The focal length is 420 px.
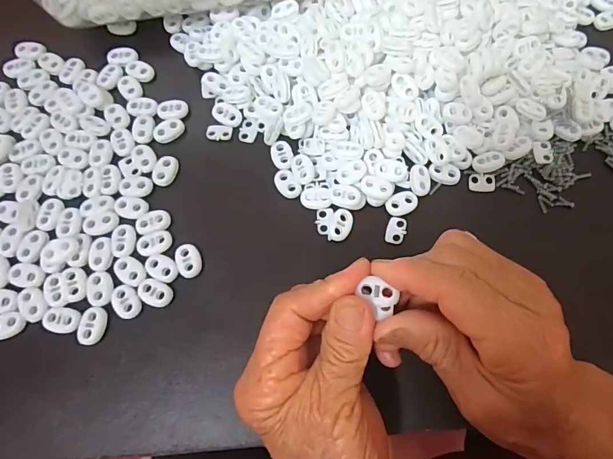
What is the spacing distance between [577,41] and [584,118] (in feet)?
0.24

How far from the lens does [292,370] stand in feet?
0.66

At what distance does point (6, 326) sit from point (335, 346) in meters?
0.21

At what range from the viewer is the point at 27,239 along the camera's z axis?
30.6 cm

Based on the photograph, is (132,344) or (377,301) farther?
(132,344)

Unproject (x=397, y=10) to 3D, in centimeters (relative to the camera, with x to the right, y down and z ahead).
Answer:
(6.7, -16.1, 29.8)

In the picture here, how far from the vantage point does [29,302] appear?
0.29 meters

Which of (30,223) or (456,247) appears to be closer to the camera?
(456,247)

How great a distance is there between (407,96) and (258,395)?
0.701 ft

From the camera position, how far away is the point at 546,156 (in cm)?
27.8

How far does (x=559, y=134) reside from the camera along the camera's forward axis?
0.28m

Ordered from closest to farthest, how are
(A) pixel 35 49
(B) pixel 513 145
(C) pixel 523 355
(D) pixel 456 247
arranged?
(C) pixel 523 355 < (D) pixel 456 247 < (B) pixel 513 145 < (A) pixel 35 49

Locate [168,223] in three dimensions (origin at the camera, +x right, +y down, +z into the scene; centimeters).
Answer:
(-9.2, -0.5, 30.3)

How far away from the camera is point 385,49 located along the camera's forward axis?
0.29 metres

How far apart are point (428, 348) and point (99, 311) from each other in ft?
0.68

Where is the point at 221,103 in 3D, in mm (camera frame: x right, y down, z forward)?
(-62, -95, 323)

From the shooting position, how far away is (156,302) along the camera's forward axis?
0.28 meters

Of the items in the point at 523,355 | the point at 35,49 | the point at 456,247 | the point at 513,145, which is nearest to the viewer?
the point at 523,355

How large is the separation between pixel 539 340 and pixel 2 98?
395mm

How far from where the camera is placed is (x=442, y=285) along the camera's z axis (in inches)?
7.06

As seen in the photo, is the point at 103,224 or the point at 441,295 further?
the point at 103,224

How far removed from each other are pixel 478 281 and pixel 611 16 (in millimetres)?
294

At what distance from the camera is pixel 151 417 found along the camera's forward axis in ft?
0.88
